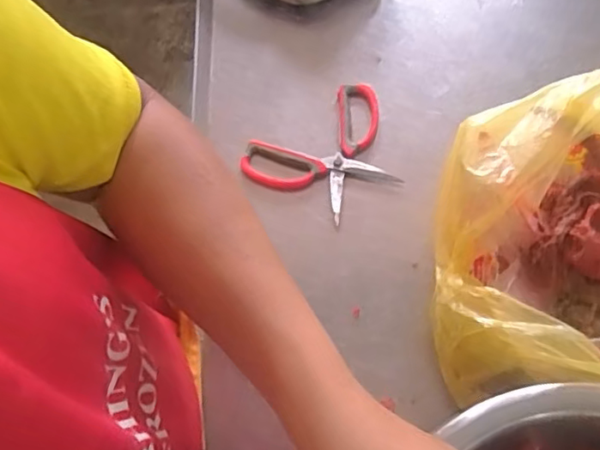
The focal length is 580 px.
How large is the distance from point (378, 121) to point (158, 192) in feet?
0.994

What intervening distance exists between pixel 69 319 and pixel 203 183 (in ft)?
0.336

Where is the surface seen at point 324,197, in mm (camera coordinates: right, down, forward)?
(23, -25, 534)

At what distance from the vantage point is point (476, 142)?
42.8 cm

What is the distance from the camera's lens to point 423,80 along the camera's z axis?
0.579 metres

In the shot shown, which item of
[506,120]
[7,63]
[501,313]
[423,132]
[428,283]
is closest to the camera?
[7,63]

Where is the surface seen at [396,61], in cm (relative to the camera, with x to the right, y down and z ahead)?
(9.8, -16.7, 59.2)

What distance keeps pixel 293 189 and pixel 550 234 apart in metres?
0.230

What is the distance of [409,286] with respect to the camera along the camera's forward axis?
0.500 meters

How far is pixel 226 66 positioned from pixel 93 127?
32.5cm

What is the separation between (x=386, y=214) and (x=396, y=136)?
0.269ft

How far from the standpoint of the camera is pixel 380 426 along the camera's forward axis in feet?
0.845

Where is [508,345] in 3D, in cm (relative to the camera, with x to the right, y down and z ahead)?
(13.7, 7.9, 38.1)

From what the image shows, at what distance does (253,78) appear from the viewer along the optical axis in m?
0.591

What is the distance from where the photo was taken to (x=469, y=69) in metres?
0.580

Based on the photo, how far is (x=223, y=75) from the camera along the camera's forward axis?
0.586 metres

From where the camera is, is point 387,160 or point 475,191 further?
point 387,160

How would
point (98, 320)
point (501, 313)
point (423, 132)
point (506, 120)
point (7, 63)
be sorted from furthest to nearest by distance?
1. point (423, 132)
2. point (506, 120)
3. point (501, 313)
4. point (98, 320)
5. point (7, 63)

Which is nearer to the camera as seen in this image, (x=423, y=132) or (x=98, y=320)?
(x=98, y=320)

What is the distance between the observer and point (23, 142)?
0.261 metres

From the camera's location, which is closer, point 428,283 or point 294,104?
point 428,283

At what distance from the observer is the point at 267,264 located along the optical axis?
297 mm

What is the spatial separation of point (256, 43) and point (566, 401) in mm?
457
